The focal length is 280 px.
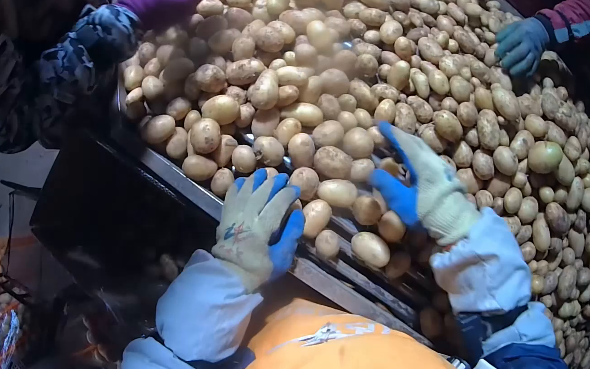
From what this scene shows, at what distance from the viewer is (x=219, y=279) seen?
0.988 feet

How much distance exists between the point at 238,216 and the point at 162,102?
260 mm

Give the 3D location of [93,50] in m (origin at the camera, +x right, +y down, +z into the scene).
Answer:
(-0.236, -0.167, 0.240)

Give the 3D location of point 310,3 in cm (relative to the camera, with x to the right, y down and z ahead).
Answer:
(4.0, -38.1, 49.8)

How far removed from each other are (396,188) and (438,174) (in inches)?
2.22

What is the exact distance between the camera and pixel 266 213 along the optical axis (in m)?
0.336

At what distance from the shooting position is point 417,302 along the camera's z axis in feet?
1.441

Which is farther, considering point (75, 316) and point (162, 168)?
point (75, 316)

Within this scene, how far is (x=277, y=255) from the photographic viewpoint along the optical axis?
0.339m

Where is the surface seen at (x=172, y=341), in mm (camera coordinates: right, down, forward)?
(-143, 185, 267)

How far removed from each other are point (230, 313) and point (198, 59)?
39.9 centimetres

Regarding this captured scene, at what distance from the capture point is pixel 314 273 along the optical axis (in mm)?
385

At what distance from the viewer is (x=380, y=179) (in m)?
0.343

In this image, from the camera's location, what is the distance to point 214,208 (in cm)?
39.3

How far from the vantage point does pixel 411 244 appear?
451 millimetres

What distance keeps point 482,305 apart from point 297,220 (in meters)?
0.261

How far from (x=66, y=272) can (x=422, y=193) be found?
59.3cm

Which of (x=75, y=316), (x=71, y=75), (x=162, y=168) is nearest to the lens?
(x=71, y=75)

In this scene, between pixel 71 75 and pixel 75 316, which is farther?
pixel 75 316

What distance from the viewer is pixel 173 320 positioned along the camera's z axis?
27.3cm

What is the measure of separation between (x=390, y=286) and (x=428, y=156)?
0.246m

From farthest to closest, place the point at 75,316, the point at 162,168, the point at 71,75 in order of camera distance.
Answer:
the point at 75,316 > the point at 162,168 > the point at 71,75
